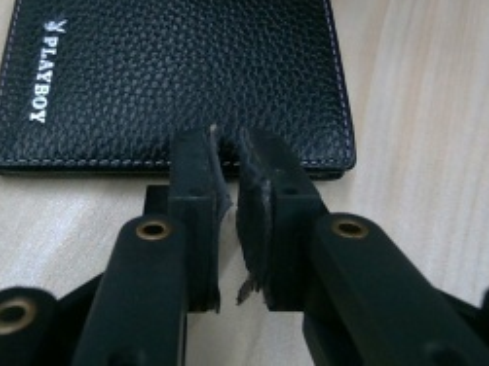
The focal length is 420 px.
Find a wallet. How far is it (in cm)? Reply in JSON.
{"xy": [172, 37], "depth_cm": 11.2}
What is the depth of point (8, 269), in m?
0.10
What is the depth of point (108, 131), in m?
0.11
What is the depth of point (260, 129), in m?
0.10
